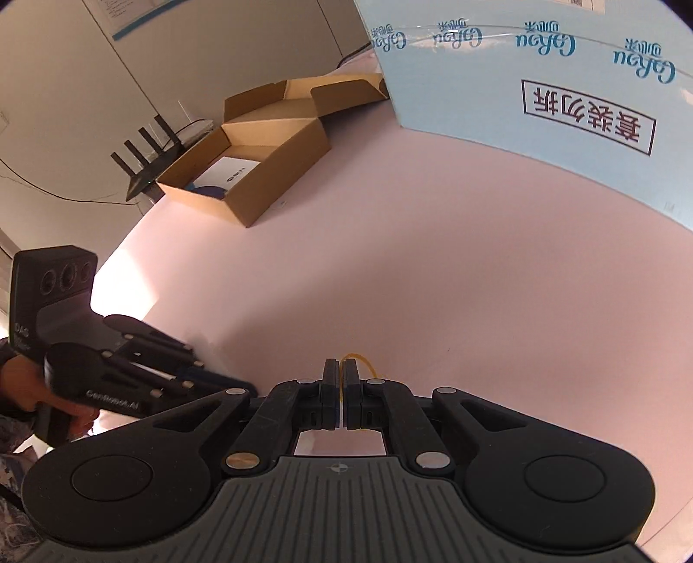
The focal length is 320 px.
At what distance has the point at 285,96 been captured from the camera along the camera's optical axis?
23.10 inches

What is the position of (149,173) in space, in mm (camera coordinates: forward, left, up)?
(1086, 755, 467)

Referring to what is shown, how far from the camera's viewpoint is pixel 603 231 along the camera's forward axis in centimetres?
19.2

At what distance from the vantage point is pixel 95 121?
3.186ft

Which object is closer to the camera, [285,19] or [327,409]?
[327,409]

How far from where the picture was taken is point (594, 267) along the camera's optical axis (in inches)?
7.11

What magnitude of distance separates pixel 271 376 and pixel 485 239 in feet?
0.64

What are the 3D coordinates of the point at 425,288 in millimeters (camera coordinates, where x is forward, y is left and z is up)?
(229, -64, 1)

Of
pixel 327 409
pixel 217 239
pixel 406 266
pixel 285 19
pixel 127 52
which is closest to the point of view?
pixel 327 409

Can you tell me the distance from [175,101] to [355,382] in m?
1.61

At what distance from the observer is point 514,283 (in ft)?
0.67

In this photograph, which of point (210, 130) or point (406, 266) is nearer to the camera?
point (406, 266)

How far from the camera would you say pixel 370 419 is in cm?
9.9

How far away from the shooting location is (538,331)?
0.18 meters

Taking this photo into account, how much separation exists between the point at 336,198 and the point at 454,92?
0.17 meters

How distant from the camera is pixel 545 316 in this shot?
180 millimetres

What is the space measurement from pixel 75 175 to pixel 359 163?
138.6cm

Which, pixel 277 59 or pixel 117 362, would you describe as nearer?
pixel 117 362

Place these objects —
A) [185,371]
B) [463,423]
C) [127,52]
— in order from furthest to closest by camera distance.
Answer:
1. [127,52]
2. [185,371]
3. [463,423]

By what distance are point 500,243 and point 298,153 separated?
25.9 centimetres

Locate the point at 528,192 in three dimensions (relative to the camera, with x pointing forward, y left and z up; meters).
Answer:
(0.243, -0.172, 0.087)

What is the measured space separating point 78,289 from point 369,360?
0.23 meters

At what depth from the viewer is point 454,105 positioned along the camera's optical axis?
28.9cm
